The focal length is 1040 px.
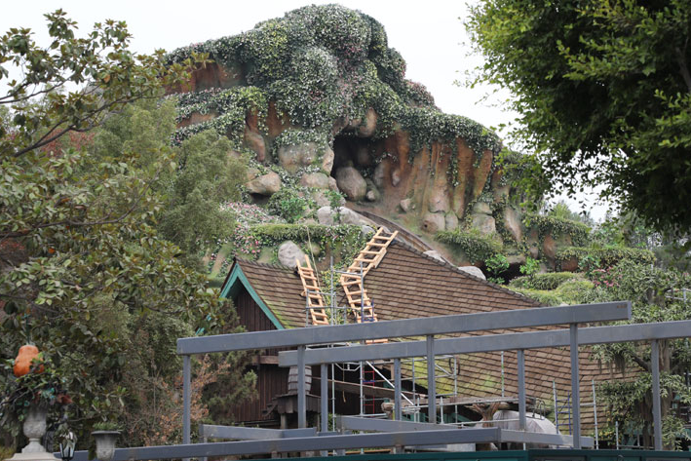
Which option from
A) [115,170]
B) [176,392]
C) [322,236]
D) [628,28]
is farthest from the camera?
[322,236]

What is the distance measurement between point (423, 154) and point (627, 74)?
52801 mm

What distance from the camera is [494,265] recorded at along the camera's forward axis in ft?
194

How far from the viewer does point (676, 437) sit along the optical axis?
26474 mm

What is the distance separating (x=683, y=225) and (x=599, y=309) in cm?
153

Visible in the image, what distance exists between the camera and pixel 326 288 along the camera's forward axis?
33.5 meters

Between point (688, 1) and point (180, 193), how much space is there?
78.5ft

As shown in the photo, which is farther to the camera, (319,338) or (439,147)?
(439,147)

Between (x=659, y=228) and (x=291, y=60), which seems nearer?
(x=659, y=228)

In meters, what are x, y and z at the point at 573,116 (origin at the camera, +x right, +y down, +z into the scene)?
(2.86, -1.43, 12.98)

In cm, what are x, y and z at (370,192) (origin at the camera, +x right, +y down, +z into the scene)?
(158, -236, 6503)

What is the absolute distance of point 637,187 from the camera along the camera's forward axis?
1313 centimetres

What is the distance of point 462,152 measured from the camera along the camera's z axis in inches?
2522

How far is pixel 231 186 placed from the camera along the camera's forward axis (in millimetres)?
34443

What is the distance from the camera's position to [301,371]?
1561 centimetres

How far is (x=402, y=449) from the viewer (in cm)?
1519

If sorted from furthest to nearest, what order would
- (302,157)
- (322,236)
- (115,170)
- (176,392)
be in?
(302,157), (322,236), (176,392), (115,170)

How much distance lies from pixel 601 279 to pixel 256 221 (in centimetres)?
2211

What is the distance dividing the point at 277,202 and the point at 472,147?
46.1 feet

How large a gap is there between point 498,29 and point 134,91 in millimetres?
5521

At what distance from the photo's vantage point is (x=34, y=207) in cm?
1364

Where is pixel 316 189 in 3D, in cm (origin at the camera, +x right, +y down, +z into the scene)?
(-161, -226, 5801)

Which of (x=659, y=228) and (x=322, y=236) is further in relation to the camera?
(x=322, y=236)
